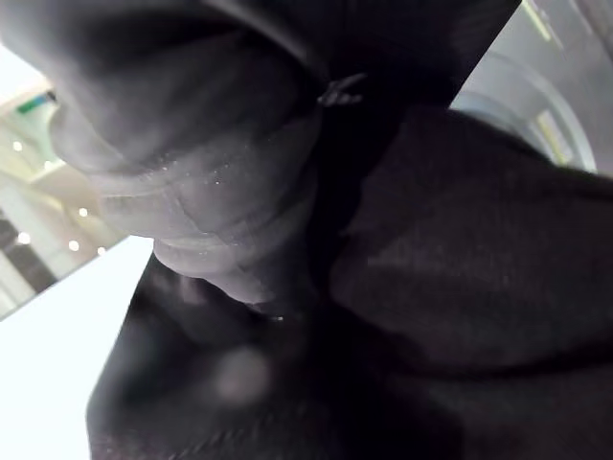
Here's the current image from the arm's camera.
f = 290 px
Q: Tell me the distance between the camera and the surface at x=296, y=56.
(A) 132 millimeters
(B) 66 millimeters
A: B
Q: What's the camera depth reading for the surface at x=270, y=34?
(A) 28 millimeters
(B) 59 millimeters
(C) 126 millimeters
(D) 13 millimeters
A: B
Q: What distance is the surface at x=565, y=117 from the camera at?
(A) 225 millimeters
(B) 476 millimeters
A: B
Q: depth of the surface at x=76, y=144
(A) 34 millimeters
(B) 71 millimeters
A: B
